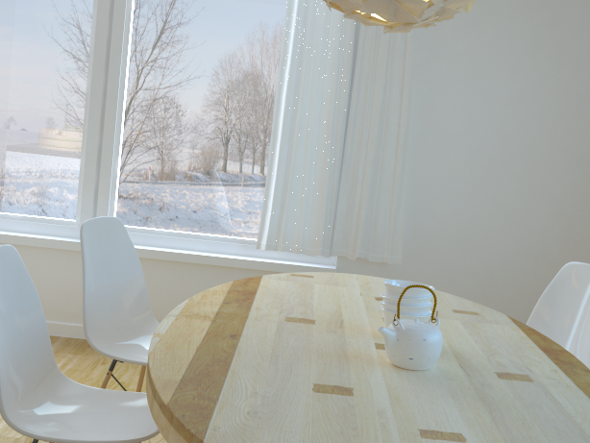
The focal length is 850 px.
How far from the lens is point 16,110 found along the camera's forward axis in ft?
15.6

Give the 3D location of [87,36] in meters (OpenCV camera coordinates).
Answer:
(-1.13, -1.02, 4.68)

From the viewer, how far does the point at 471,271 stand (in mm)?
4680

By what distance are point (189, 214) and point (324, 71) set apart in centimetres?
110

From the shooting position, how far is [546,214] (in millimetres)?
4634

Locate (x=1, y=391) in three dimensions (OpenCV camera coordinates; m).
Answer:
(-0.72, 0.42, 2.14)

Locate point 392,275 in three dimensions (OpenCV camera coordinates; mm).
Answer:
(540, 297, 4694)

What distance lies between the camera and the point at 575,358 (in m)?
2.43

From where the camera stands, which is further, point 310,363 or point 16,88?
point 16,88

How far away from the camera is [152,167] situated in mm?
4757

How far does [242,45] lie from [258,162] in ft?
2.13

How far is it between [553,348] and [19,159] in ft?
10.8

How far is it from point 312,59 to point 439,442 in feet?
10.2

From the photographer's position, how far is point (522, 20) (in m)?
4.52

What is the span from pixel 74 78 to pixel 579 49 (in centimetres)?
276

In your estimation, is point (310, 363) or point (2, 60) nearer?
point (310, 363)

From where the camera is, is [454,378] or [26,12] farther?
[26,12]

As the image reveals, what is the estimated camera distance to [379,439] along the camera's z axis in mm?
1639

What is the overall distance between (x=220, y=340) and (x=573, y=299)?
160 centimetres

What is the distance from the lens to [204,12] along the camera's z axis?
183 inches

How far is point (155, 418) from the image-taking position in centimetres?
180
